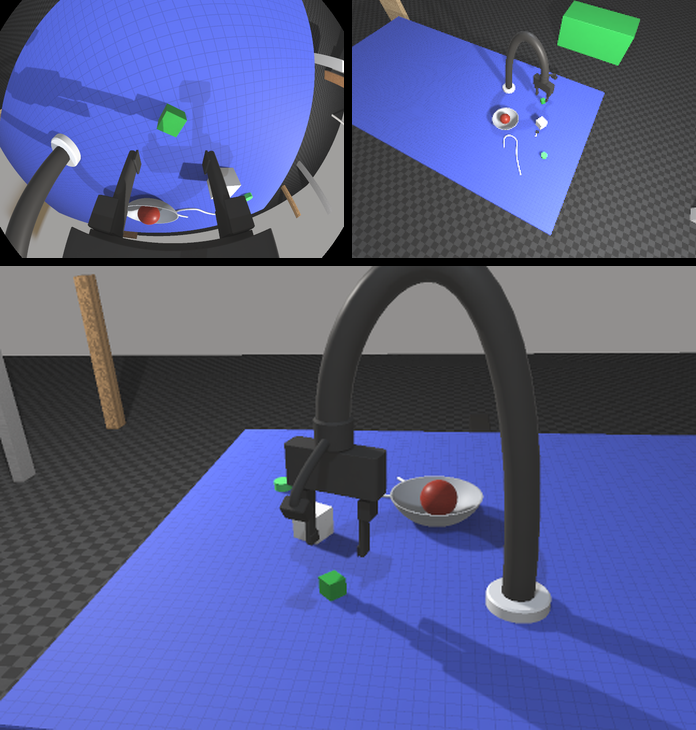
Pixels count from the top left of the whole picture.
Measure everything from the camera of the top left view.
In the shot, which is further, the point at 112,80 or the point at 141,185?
the point at 141,185

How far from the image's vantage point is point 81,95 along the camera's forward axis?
0.535 feet

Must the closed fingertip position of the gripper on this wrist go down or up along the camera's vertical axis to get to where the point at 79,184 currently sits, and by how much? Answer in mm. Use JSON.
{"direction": "down", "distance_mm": 155}

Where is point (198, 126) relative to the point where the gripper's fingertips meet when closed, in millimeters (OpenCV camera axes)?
(42, -37, 58)

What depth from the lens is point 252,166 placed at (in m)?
0.257

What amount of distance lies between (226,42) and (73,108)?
0.273 meters

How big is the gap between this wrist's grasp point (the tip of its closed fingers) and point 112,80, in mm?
136

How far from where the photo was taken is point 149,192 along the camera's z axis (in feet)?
0.980

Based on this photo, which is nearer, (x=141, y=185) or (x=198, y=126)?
(x=198, y=126)

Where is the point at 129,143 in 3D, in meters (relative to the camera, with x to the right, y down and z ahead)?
(-0.076, 0.025, 0.212)

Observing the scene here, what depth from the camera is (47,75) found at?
0.442ft

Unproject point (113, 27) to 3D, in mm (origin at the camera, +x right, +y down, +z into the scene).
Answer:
(-81, -140, 116)

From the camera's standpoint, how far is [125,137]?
0.206 meters

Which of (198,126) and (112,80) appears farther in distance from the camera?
(198,126)

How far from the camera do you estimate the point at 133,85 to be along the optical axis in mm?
162

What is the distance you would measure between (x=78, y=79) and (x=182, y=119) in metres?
0.181

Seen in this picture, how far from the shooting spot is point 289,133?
8.19 inches

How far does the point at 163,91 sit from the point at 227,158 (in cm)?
18.8

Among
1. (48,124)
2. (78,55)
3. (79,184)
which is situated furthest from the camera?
(79,184)

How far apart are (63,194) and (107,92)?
0.661 m

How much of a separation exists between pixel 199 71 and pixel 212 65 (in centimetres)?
2.0

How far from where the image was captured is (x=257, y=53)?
0.433 ft

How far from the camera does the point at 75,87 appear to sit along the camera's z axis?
0.508 ft

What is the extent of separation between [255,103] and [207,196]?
283 mm

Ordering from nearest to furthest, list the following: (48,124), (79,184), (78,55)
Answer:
(78,55), (48,124), (79,184)

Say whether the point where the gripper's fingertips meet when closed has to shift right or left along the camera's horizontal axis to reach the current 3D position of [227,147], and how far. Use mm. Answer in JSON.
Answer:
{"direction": "right", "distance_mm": 107}

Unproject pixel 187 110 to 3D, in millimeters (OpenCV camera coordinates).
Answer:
(23, -28, 183)
